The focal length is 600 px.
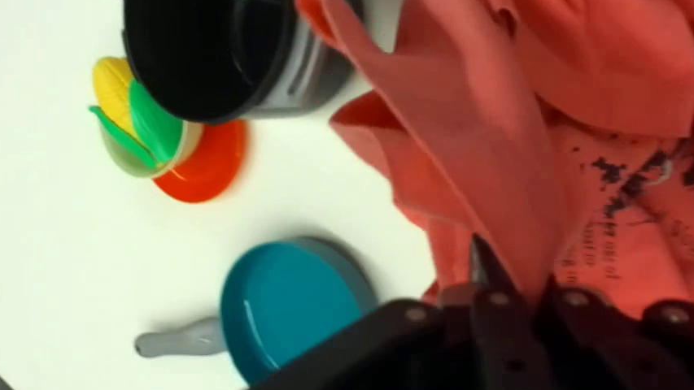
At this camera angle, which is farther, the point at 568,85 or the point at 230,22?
the point at 230,22

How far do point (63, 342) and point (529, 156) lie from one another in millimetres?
519

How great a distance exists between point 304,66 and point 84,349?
1.254 feet

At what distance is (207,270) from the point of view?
1.475ft

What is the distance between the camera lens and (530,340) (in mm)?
103

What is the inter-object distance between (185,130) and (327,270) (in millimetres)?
125

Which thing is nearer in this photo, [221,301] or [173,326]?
[221,301]

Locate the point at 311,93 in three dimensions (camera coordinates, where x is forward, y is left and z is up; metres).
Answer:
(0.315, 0.018, 0.053)

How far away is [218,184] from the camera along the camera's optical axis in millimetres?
418

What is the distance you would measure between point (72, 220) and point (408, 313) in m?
0.466

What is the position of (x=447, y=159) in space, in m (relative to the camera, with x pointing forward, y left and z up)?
(0.146, -0.025, 0.009)

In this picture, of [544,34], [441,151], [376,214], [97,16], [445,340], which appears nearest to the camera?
[445,340]

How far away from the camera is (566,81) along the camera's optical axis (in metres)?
0.244

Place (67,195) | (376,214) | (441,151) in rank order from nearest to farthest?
(441,151) → (376,214) → (67,195)

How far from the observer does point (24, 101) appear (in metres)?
0.522

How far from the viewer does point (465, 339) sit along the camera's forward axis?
0.393 feet

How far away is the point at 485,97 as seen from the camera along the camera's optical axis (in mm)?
165

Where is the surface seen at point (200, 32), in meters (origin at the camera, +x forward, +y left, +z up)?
(0.369, 0.088, 0.099)

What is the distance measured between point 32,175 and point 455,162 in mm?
488

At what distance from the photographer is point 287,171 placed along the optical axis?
40.0 centimetres

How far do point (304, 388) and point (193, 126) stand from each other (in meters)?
0.309

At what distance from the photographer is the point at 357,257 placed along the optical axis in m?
0.383

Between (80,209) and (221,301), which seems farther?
(80,209)
